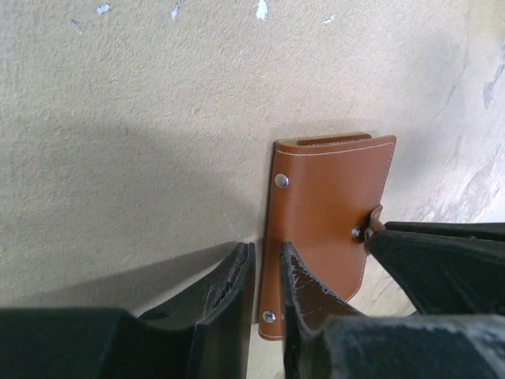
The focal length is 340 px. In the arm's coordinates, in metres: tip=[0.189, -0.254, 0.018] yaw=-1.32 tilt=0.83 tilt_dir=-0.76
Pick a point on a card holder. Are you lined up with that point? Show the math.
Card holder: pixel (331, 167)
Going straight down, the gripper lands at: (248, 238)
Offset right in the picture: about 0.033 m
Offset up in the picture: about 0.032 m
Picture right, in the arm's axes = (cos(yaw), sin(yaw)) = (cos(-1.32), sin(-1.32)) = (0.248, -0.969)
Picture up, in the arm's axes = (-sin(yaw), cos(yaw)) = (0.969, 0.248)
Move = offset right * picture right + offset up * picture up = 0.033 * (0.248, -0.969) + 0.032 * (0.969, 0.248) = (0.039, -0.024) m
Target = tip + move = (0.189, -0.254) + (0.039, -0.024) = (0.228, -0.278) m
Distance to move = sqrt(0.039^2 + (-0.024)^2) = 0.046 m
Lined up (within 0.02 m)? 0.046 >= 0.02, so no
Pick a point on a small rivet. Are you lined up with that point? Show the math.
Small rivet: pixel (280, 179)
Going straight down, the gripper lands at: (248, 238)
Offset right in the picture: about 0.011 m
Offset up in the picture: about 0.028 m
Picture right, in the arm's axes = (cos(yaw), sin(yaw)) = (cos(-1.32), sin(-1.32)) = (0.248, -0.969)
Picture up, in the arm's axes = (-sin(yaw), cos(yaw)) = (0.969, 0.248)
Move = offset right * picture right + offset up * picture up = 0.011 * (0.248, -0.969) + 0.028 * (0.969, 0.248) = (0.030, -0.004) m
Target = tip + move = (0.189, -0.254) + (0.030, -0.004) = (0.219, -0.258) m
Distance to move = sqrt(0.030^2 + (-0.004)^2) = 0.030 m
Lined up (within 0.02 m)? 0.030 >= 0.02, so no
